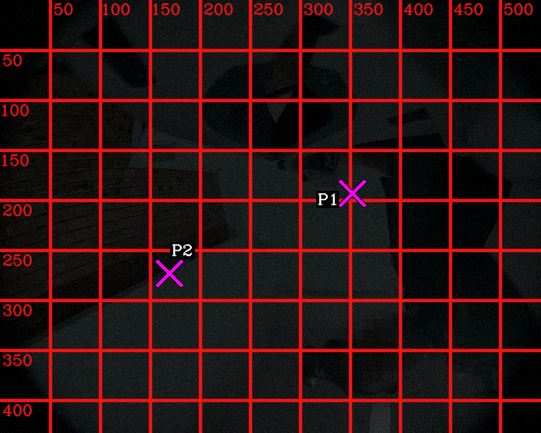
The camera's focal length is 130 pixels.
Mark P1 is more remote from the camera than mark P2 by 0.306m.
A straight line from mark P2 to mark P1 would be 1.381m long.
